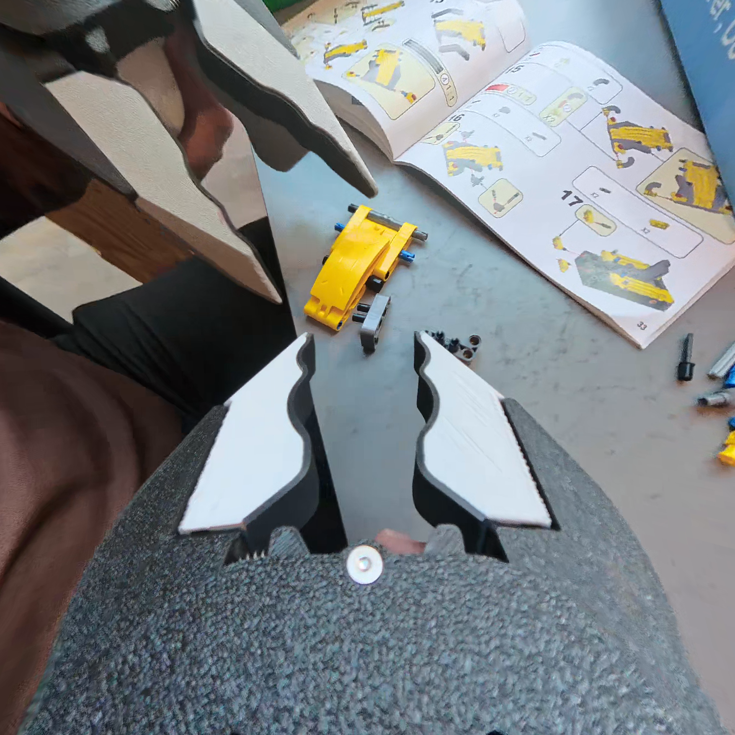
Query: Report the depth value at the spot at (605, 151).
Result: 179 millimeters
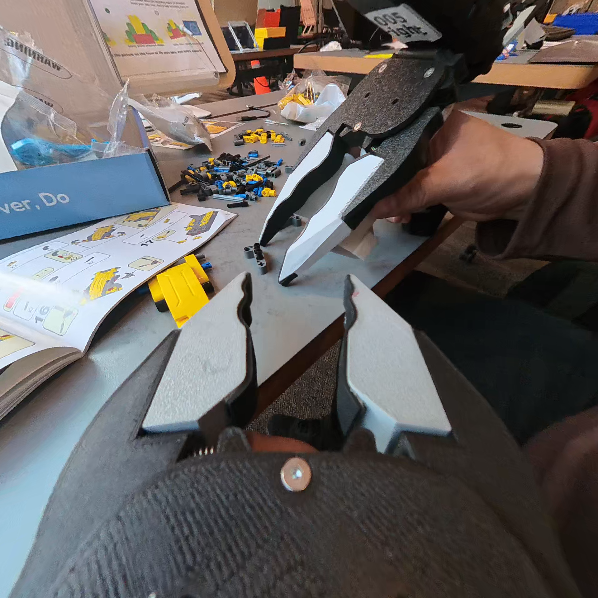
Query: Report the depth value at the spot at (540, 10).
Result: 562 millimeters
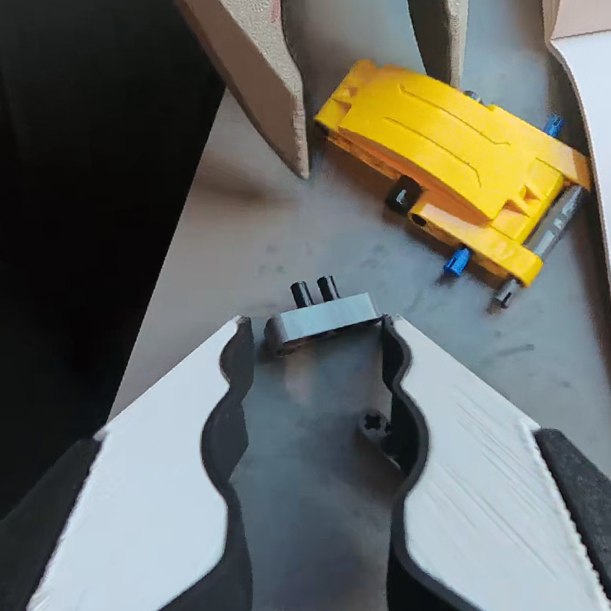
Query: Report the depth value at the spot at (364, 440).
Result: 145 millimeters
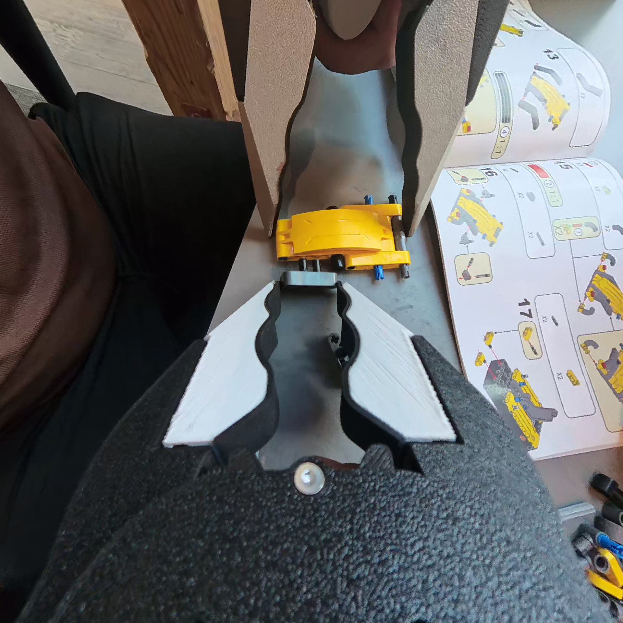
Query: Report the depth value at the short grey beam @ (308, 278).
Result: 143 millimeters
